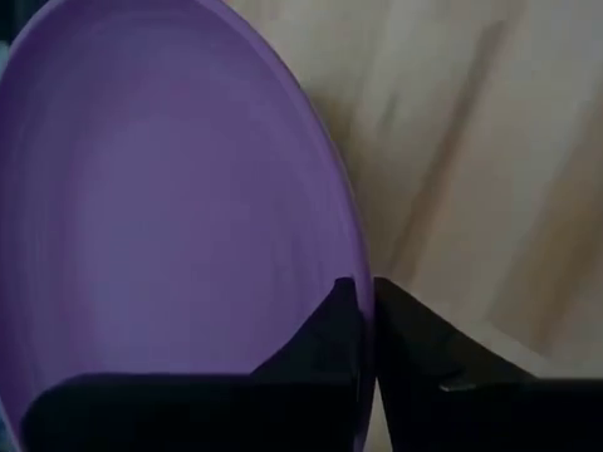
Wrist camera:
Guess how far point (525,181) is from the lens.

Close to 17 cm.

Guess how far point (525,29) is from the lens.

Close to 17 cm.

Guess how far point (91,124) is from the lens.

Close to 16 cm.

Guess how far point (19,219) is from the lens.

Close to 19 cm.

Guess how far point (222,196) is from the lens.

Close to 14 cm.

